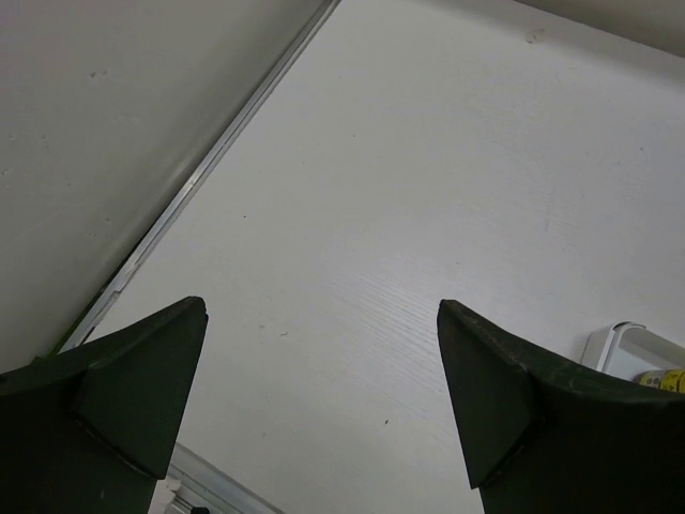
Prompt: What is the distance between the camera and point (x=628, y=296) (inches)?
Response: around 17.0 in

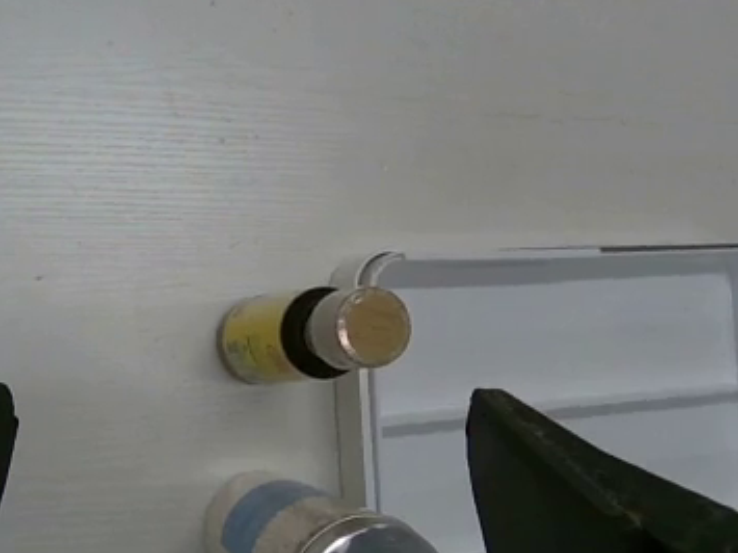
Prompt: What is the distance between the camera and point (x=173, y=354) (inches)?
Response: around 15.7 in

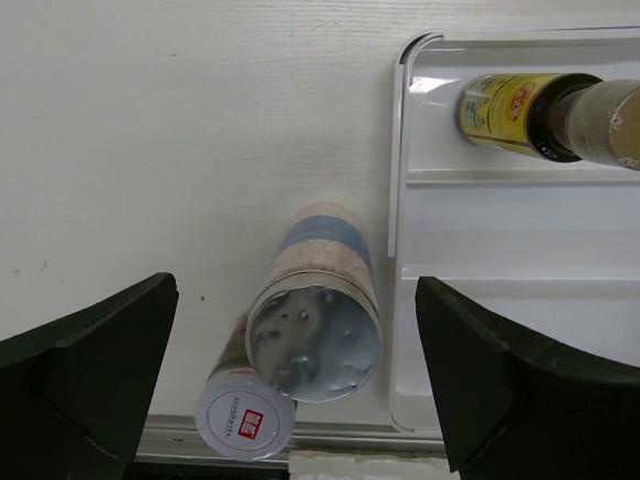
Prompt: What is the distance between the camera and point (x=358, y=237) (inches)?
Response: around 10.4 in

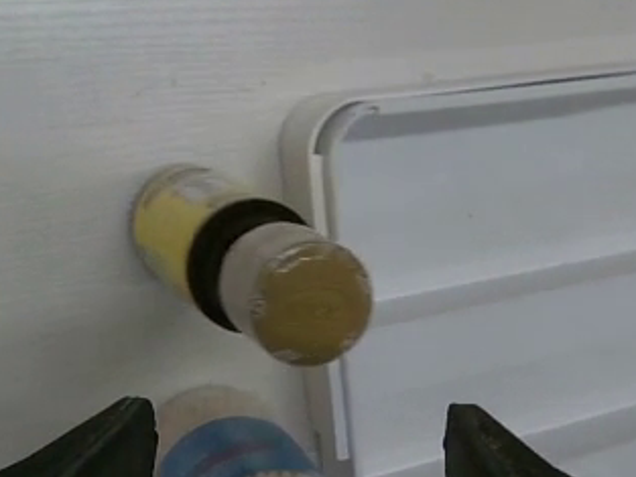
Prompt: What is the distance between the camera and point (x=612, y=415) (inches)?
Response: around 15.2 in

